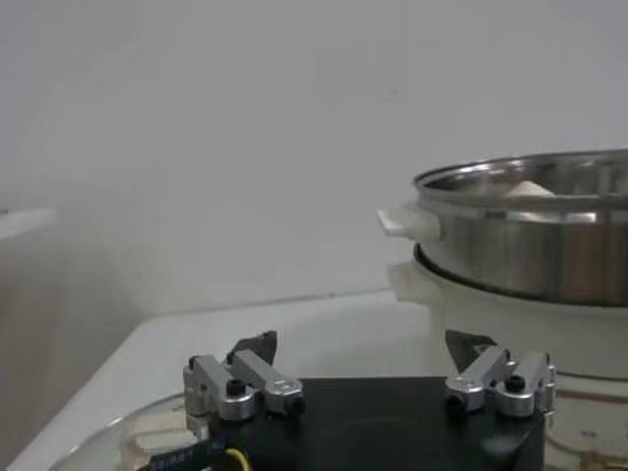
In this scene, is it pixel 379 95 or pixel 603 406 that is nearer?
pixel 603 406

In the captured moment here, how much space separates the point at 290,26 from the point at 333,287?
0.411 m

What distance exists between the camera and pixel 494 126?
2.132 ft

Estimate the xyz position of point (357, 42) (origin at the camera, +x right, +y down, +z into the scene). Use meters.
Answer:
(0.065, -0.285, 0.621)

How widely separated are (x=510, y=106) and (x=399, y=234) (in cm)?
42.8

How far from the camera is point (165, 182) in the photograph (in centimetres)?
67.6

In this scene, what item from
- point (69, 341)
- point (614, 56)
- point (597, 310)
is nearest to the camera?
point (597, 310)

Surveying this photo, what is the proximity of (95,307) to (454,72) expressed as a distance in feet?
2.295

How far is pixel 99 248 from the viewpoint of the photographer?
0.704m

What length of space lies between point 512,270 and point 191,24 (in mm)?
565

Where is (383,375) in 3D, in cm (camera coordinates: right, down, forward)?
(8.0, 16.0, 47.5)

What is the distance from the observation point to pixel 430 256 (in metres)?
0.370

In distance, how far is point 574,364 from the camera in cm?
27.8

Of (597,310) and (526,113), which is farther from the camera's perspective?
(526,113)

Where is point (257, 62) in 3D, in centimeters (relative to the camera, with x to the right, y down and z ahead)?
(-8.2, -25.7, 63.1)

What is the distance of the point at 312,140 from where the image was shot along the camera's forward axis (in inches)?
25.89

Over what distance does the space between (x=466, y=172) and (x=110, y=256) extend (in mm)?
569

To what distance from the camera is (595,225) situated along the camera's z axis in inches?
9.64

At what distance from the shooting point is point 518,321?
29.2 centimetres

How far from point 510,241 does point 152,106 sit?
0.563 meters

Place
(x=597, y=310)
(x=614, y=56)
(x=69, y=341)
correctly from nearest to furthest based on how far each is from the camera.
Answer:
(x=597, y=310) < (x=614, y=56) < (x=69, y=341)

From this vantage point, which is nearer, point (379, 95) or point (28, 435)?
point (379, 95)

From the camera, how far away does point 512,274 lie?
0.935ft
